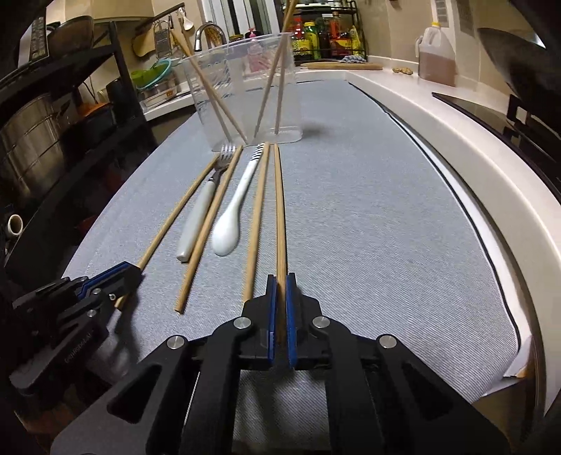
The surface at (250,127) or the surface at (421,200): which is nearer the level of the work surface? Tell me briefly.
Of the surface at (250,127) and the surface at (421,200), the surface at (421,200) is lower.

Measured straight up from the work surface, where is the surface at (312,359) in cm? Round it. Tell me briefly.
The surface at (312,359) is 4 centimeters above the work surface.

